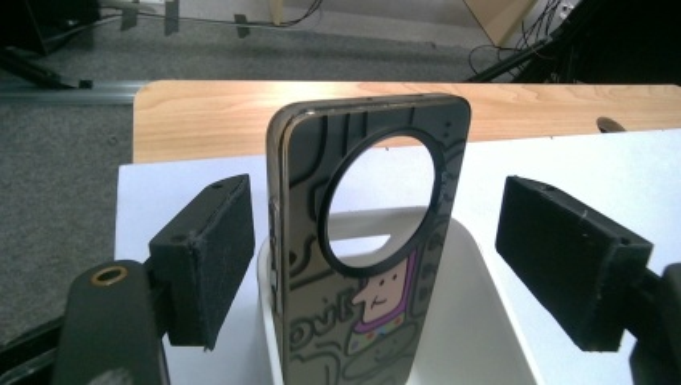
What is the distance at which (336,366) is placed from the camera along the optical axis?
147 mm

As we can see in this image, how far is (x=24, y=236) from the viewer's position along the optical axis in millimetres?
832

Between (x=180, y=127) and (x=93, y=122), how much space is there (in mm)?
965

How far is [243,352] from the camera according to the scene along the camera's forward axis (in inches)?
8.01

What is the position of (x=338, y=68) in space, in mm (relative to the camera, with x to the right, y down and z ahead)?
(-10, -508, 1419)

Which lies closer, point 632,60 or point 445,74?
point 632,60

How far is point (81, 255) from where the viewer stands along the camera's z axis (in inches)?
33.07

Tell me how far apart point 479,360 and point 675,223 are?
13.58 inches

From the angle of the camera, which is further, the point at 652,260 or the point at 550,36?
the point at 550,36

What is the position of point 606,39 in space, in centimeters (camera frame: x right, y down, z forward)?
(100.5, -58.1, 130.8)

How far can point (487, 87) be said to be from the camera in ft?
1.413

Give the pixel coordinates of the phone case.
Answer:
[365, 247]

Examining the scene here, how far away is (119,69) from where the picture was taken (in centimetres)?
114.9

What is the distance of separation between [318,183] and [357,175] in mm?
182

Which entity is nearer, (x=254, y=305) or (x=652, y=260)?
(x=254, y=305)

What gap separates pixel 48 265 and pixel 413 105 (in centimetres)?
101.8

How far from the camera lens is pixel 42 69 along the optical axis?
3.246 feet

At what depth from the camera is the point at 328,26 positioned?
1547mm
